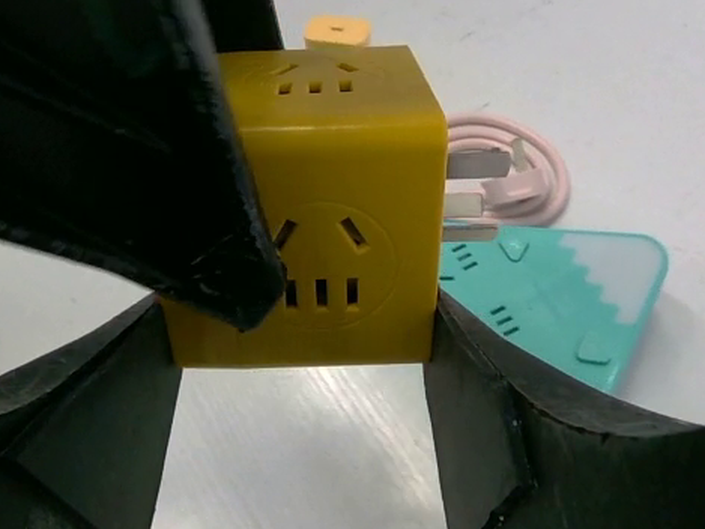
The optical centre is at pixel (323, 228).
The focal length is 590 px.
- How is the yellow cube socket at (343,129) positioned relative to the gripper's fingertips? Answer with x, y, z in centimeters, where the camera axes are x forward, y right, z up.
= (-4.2, 0.9, 3.6)
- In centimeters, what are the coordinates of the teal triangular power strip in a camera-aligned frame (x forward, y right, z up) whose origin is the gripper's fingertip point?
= (14.1, 12.7, -1.4)
